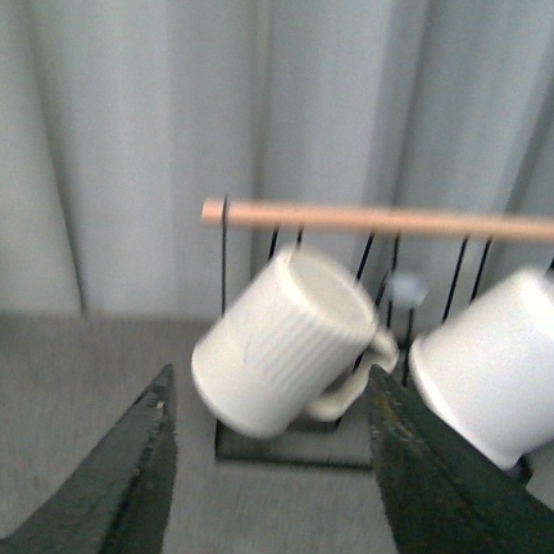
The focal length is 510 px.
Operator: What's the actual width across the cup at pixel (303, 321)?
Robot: Around 12.1 centimeters
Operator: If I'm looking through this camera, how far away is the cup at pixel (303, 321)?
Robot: Around 27.6 centimeters
